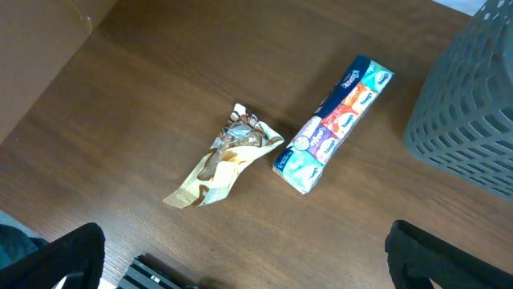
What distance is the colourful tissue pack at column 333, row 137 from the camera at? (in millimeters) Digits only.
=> 431
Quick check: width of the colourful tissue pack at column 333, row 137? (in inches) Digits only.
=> 2.7
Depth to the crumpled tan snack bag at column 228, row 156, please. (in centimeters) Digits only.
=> 43.6
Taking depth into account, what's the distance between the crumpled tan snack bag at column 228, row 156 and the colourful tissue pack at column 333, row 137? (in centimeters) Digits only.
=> 17.6
